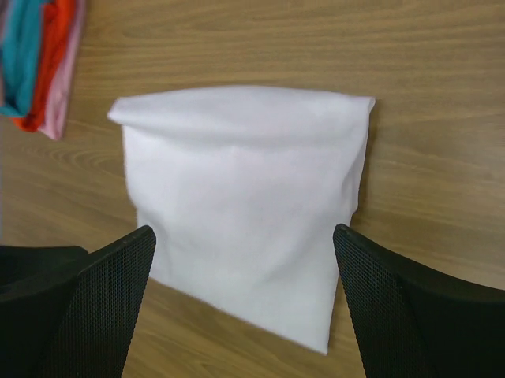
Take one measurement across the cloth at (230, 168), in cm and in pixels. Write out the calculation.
True size: about 22.0 cm
Opposite edges: (209, 303), (244, 86)
Size in the image = sqrt((244 - 209)^2 + (303 - 86)^2) = 220 px
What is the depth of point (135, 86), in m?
0.376
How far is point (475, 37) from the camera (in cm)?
20.7
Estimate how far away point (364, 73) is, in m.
0.244
